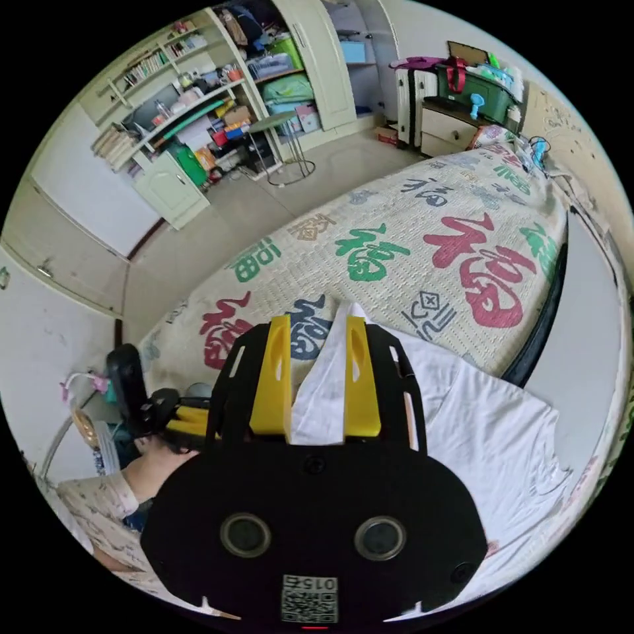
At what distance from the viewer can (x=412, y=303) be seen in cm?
17.2

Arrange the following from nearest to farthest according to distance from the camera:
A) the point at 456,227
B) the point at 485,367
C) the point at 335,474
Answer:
1. the point at 335,474
2. the point at 485,367
3. the point at 456,227

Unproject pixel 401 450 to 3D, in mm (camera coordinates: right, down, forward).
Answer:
(26, 39, 47)

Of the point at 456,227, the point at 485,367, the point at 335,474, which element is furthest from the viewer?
the point at 456,227

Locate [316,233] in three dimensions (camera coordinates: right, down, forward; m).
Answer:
(-0.002, -0.121, 0.236)

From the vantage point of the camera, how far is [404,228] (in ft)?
0.683

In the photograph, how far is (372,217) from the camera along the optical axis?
0.227 m

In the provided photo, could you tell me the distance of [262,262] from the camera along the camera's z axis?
0.237m

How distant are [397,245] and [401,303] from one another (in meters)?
0.079

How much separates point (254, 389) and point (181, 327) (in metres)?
0.235

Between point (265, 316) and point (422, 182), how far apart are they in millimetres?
335

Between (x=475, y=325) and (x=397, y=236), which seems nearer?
(x=475, y=325)

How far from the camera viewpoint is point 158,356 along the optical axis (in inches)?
8.76

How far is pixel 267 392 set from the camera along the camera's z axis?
7.1 cm

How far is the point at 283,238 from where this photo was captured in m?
0.246

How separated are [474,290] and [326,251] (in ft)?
0.580

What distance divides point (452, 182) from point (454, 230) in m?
0.147

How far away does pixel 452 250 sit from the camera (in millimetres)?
182

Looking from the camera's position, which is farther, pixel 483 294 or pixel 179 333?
pixel 179 333

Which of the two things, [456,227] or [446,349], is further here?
[456,227]

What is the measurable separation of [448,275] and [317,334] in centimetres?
15.5

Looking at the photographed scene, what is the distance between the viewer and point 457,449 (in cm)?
11.2

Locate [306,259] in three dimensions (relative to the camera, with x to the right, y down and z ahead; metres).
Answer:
(-0.013, -0.077, 0.221)
